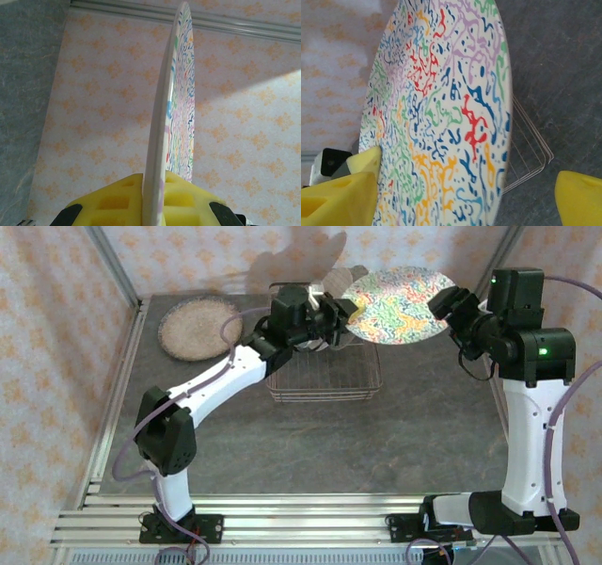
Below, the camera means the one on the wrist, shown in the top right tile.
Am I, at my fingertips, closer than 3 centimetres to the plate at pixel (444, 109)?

No.

